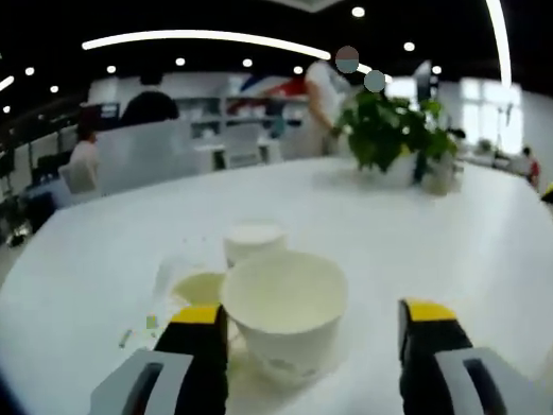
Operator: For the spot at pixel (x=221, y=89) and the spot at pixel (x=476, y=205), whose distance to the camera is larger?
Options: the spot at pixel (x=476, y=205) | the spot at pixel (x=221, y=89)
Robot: the spot at pixel (x=221, y=89)
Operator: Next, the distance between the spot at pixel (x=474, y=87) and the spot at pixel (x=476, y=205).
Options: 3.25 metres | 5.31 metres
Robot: 5.31 metres
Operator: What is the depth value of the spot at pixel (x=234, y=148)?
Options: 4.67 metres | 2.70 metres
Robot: 2.70 metres
